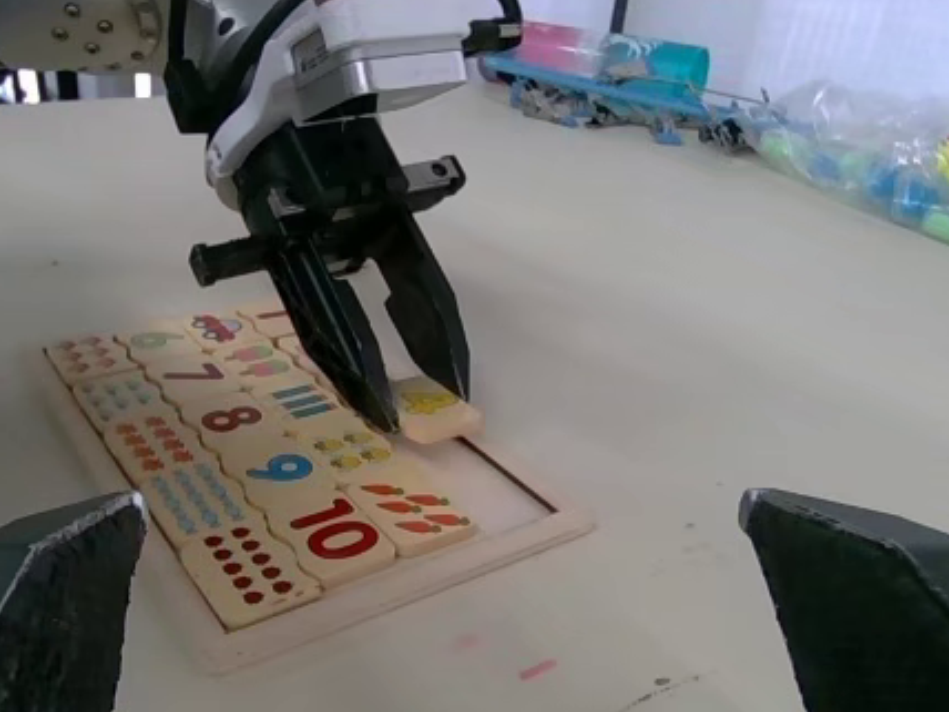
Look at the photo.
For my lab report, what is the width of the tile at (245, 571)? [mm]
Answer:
About 27 millimeters
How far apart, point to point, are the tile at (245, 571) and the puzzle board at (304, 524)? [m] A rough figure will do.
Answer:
About 0.03 meters
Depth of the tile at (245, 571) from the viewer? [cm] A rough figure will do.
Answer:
About 24 centimeters
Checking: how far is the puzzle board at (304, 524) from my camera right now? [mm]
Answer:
About 257 millimeters
